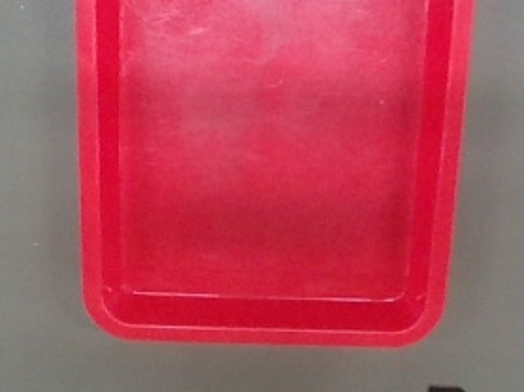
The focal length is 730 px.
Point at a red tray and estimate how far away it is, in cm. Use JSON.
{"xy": [276, 16], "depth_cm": 51.2}
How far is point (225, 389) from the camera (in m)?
0.579
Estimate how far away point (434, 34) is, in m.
0.509
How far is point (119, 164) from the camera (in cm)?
53.5
